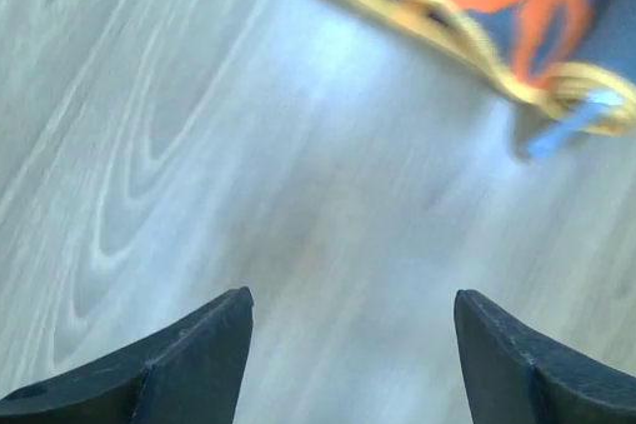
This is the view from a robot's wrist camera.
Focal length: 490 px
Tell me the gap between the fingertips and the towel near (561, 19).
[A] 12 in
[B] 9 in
[B]
